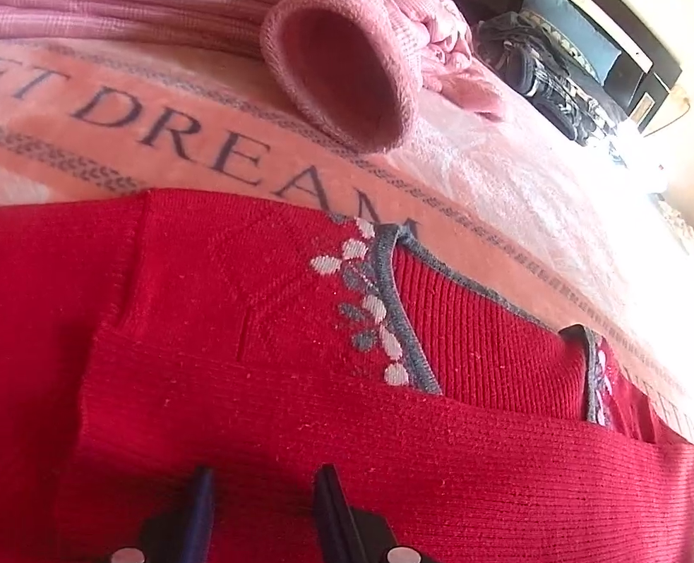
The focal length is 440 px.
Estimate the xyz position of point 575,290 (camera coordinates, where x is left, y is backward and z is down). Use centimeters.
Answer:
(-19.6, -33.7, -0.1)

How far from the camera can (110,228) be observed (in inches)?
5.82

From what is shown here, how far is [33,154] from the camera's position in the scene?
0.157m

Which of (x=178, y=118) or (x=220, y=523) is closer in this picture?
(x=220, y=523)

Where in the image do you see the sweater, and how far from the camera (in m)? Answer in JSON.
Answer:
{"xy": [405, 464], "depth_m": 0.139}

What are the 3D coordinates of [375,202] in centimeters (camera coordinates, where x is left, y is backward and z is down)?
(-1.7, -25.0, -4.6)

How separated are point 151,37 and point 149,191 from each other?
0.196 meters

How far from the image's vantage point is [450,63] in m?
0.601

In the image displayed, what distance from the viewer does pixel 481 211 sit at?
32.1 centimetres

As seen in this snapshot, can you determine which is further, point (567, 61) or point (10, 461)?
point (567, 61)

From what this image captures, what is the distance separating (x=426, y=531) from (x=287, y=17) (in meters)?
0.272

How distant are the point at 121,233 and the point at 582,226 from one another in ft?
1.688

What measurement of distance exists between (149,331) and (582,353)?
247 millimetres

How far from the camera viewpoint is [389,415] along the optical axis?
14.9 cm

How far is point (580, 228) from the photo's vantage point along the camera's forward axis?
478mm

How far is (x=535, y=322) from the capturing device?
24.7 cm

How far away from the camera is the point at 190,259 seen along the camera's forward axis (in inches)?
6.19

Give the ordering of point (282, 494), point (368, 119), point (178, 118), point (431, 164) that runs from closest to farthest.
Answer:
point (282, 494) → point (178, 118) → point (368, 119) → point (431, 164)
